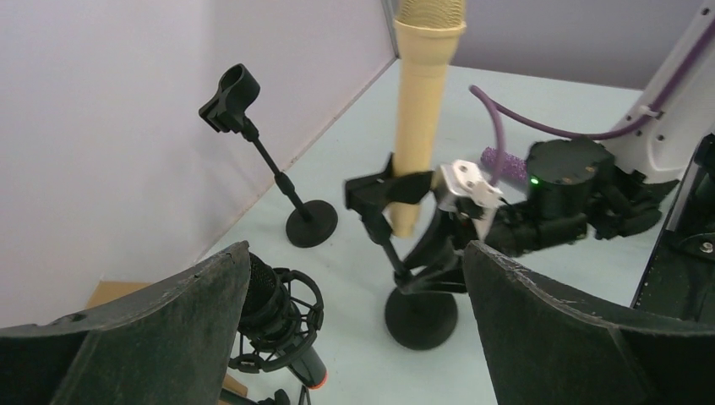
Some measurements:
does the point near (274, 308) exceed 9 inches in distance from the camera
(Y/N) -> Y
Range to pixel (205, 333)? -> 4.2 inches
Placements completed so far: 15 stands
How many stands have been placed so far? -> 15 stands
Let me check the distance from the point near (274, 308) to pixel (260, 165). -> 24.0 inches
How much farther away does pixel (368, 373) sit than pixel (452, 190)? -> 8.4 inches
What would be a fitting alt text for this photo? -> A robot gripper's view of a pale table with black desktop stands, a cream-coloured microphone and another robot arm.
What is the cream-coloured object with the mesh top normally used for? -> Picking up voices or sound
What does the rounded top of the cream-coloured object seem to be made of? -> It seems to be made of metal mesh.
